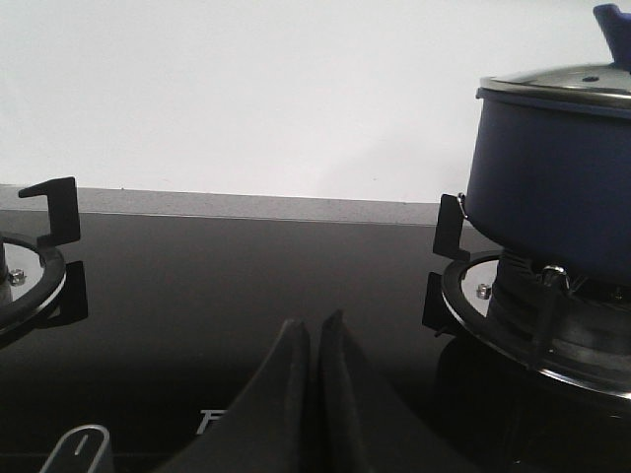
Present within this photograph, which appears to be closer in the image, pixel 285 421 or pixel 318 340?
pixel 285 421

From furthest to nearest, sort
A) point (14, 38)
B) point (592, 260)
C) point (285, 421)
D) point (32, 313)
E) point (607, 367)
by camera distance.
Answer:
point (14, 38) > point (32, 313) > point (607, 367) > point (592, 260) > point (285, 421)

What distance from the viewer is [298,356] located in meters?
0.08

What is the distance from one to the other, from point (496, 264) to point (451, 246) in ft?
0.12

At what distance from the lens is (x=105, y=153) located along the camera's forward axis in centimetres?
53.5

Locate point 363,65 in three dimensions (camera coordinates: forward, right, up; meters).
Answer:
(0.523, 0.051, 0.163)

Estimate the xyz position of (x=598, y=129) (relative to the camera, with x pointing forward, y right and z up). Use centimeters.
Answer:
(22.5, 13.0, 4.0)

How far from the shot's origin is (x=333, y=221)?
1.619 ft

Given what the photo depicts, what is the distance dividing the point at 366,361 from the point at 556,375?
230 millimetres

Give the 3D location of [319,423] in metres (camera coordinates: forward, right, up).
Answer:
(0.083, 0.001, -0.035)

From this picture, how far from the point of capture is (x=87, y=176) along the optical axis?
1.782ft

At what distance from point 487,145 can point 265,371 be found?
0.25 meters

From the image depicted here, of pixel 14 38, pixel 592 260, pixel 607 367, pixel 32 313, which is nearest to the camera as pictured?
pixel 592 260

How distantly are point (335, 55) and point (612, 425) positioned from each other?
409 millimetres

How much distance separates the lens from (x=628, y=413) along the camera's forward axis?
0.25 m

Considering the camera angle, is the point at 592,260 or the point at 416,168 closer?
the point at 592,260

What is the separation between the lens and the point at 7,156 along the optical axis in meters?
0.53

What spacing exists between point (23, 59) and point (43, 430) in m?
0.42

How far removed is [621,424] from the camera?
0.794ft

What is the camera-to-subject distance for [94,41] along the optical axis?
1.626 ft

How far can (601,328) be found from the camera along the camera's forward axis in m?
0.28

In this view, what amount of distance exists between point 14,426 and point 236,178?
1.202 feet

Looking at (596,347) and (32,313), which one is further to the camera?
(32,313)
